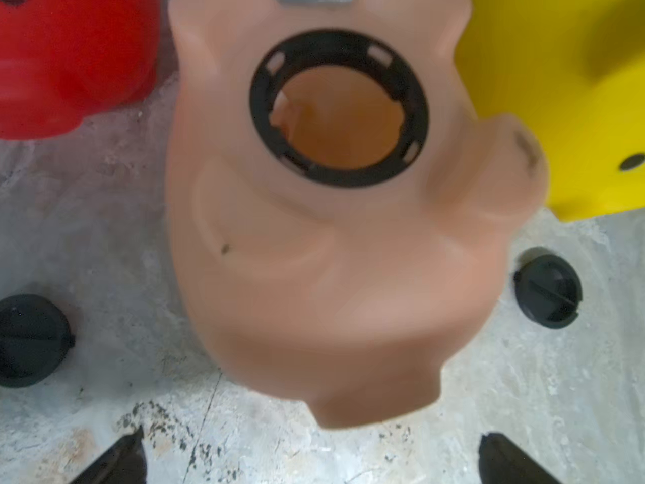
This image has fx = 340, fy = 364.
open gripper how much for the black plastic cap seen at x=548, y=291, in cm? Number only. 3.7
